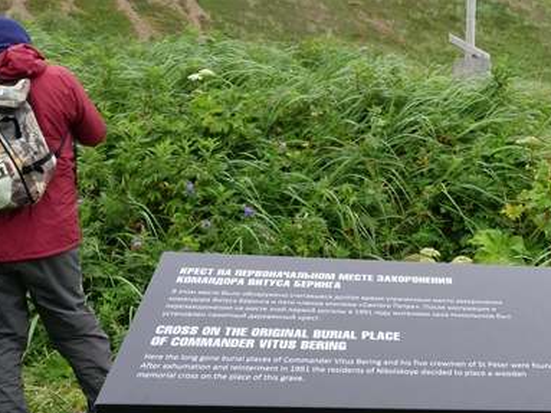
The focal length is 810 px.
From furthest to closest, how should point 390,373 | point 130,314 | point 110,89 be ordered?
point 110,89, point 130,314, point 390,373

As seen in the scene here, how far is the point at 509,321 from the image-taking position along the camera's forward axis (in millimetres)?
2306

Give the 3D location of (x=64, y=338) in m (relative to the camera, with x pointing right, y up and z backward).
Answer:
(-0.92, -0.58, -3.68)

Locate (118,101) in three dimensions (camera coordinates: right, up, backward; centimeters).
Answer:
(-125, 84, -656)

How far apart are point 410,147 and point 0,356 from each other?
316 cm

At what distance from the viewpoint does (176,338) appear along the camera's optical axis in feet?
7.39

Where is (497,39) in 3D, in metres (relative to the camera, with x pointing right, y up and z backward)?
(5.92, 4.46, -21.12)

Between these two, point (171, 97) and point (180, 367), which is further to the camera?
point (171, 97)

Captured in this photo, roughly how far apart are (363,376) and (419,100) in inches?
166

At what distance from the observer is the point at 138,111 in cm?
610

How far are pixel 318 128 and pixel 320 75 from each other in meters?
1.06

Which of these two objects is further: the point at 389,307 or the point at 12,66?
the point at 12,66

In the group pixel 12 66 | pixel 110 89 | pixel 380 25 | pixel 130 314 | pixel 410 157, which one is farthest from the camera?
pixel 380 25

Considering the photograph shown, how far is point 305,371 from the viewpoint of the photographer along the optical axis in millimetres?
2127

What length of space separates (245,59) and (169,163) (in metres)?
2.39

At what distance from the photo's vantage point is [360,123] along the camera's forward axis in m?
6.08

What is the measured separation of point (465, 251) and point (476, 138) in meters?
1.08

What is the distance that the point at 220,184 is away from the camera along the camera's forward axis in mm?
5151

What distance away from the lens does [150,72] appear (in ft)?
20.8

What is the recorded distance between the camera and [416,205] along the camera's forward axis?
5.14 metres

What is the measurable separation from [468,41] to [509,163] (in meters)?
5.53

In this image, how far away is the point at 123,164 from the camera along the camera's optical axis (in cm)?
539

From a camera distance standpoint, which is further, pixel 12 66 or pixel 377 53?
pixel 377 53
